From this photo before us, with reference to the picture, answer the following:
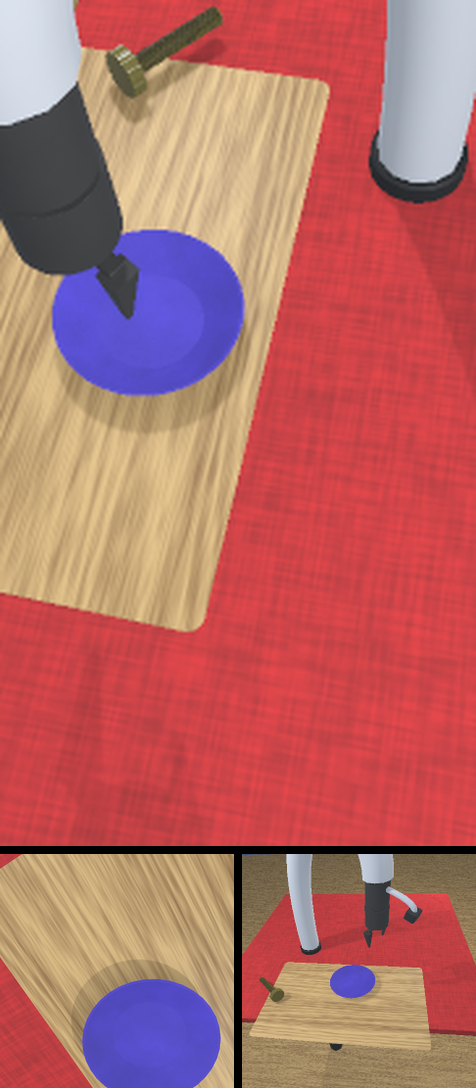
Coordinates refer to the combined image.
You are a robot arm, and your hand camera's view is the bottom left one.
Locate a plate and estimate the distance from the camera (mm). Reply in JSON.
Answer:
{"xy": [151, 1036], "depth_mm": 352}

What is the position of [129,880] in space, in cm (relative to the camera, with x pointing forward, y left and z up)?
(30.2, -1.4, 9.9)

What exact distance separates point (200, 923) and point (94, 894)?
0.406ft

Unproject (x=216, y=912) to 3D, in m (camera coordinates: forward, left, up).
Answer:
(0.310, -0.111, 0.066)

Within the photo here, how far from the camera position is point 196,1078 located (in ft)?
1.140

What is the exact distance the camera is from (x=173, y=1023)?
13.61 inches

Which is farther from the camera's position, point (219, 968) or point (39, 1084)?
point (39, 1084)

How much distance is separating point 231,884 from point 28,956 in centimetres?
24.3

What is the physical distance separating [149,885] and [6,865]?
157mm

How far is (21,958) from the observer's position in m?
0.331

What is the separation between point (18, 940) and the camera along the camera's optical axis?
32.5 centimetres

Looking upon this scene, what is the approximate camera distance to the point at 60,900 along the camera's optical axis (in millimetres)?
311

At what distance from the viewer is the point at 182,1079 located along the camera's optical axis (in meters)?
0.354

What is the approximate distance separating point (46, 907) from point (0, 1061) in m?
0.215

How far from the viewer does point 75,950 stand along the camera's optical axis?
32.6cm

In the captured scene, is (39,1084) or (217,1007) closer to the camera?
(217,1007)

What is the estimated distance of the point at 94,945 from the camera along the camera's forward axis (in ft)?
1.063
